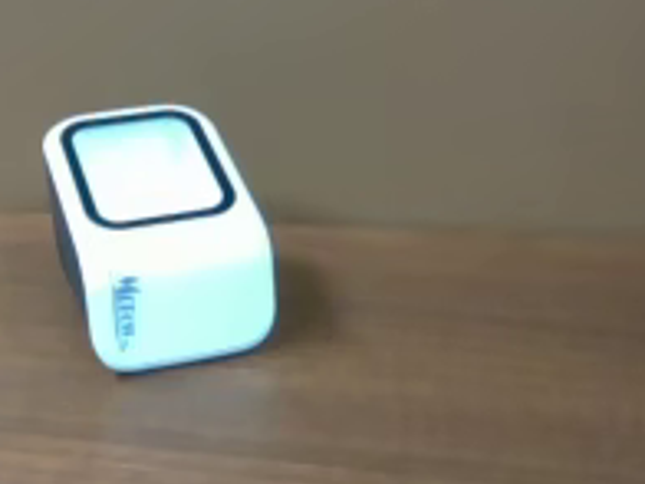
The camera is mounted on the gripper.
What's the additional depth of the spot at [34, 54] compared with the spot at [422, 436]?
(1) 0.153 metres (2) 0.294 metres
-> 1
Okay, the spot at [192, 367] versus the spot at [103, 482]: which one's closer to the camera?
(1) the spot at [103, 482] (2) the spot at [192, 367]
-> 1
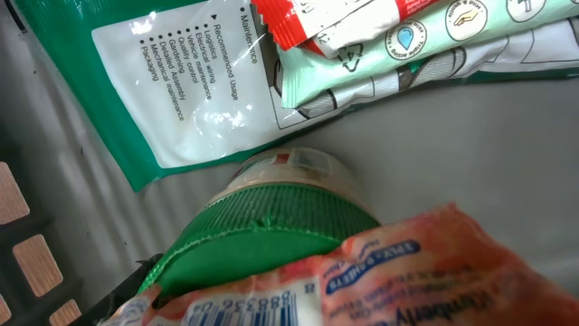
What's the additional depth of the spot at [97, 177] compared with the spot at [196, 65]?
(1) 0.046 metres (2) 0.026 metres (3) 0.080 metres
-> 2
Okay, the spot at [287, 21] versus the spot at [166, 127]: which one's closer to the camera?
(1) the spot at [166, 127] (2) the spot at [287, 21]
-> 2
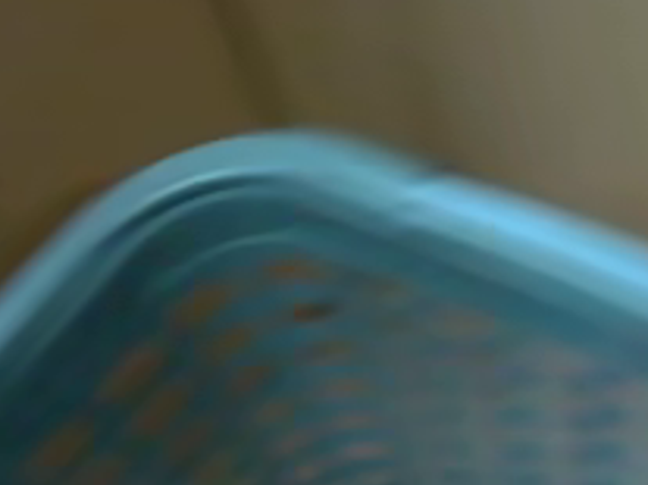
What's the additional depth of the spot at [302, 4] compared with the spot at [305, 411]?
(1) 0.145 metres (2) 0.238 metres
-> 2
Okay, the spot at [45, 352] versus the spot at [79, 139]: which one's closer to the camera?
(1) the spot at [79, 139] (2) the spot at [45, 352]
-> 2
